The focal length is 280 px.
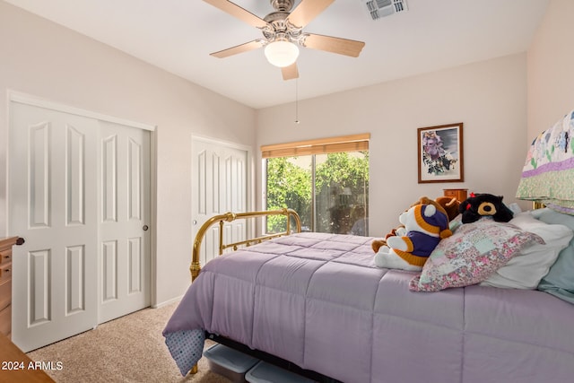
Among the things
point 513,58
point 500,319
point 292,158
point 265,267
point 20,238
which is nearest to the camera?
point 500,319

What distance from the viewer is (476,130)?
9.51ft

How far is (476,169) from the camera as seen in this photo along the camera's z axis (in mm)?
2896

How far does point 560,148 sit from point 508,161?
5.01 ft

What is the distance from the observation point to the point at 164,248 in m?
3.09

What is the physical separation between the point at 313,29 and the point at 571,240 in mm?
2156

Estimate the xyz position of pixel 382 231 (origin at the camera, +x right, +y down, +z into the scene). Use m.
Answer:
(1.17, 0.49, 3.42)

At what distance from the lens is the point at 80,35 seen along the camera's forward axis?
2.41 meters

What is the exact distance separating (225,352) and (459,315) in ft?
4.87

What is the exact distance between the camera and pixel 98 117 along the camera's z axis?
256 centimetres

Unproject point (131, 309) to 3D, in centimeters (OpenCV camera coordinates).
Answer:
(-159, 121, 285)

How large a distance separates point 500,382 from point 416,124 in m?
2.75

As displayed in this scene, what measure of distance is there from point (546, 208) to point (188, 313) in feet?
7.28

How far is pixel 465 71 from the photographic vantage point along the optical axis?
2.94 m

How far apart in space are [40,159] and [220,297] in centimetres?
188

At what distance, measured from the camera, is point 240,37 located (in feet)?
8.00

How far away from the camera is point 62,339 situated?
7.61ft

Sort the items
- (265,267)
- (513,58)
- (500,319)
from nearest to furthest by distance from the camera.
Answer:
1. (500,319)
2. (265,267)
3. (513,58)

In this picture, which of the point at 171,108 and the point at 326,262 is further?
the point at 171,108

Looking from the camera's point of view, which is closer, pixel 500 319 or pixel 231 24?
pixel 500 319

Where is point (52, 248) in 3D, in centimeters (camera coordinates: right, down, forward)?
(-192, 46, 229)

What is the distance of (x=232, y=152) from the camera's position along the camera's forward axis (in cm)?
412
